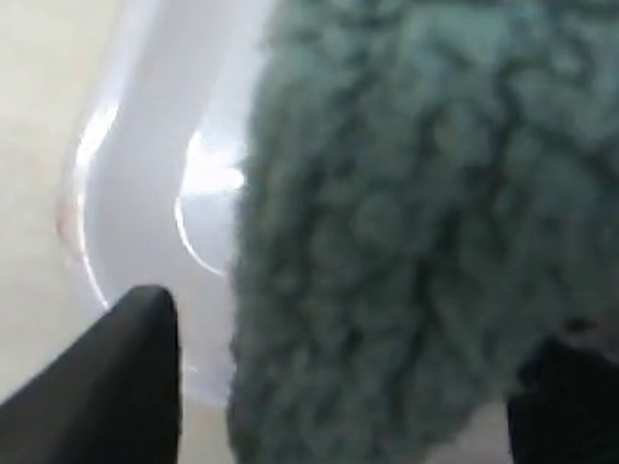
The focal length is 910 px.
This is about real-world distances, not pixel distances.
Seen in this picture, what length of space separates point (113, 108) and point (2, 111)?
0.022m

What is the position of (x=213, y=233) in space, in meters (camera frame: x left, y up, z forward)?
(0.018, 0.000, 0.173)

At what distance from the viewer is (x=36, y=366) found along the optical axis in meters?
0.174

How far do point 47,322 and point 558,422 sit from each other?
105mm

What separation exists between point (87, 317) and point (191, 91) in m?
0.047

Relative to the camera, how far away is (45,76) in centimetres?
17.6

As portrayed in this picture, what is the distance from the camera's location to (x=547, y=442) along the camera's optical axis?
10.6 centimetres

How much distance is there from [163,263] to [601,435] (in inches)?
4.00

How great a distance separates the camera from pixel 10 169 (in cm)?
17.6

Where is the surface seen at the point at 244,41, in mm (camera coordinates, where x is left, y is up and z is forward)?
(13, 37, 174)

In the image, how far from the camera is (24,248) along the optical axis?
6.89 inches

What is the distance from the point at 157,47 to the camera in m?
0.175

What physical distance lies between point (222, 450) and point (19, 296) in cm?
4.8

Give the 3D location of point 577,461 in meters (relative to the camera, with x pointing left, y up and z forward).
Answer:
(-0.027, -0.023, 0.097)

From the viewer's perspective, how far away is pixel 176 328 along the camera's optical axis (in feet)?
0.389

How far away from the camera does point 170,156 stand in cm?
17.4

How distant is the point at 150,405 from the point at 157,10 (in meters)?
0.095

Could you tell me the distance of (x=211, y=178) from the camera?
173mm
